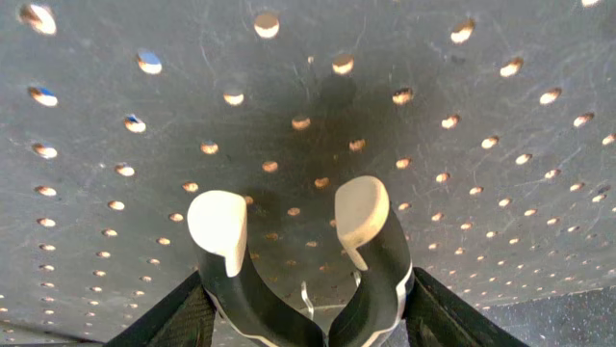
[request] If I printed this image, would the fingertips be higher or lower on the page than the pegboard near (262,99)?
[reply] lower
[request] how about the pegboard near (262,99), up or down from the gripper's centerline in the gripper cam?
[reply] up
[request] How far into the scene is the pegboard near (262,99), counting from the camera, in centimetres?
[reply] 7.5
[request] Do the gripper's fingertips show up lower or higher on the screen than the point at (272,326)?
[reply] higher
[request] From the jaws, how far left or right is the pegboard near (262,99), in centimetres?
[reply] 1.0 to the left
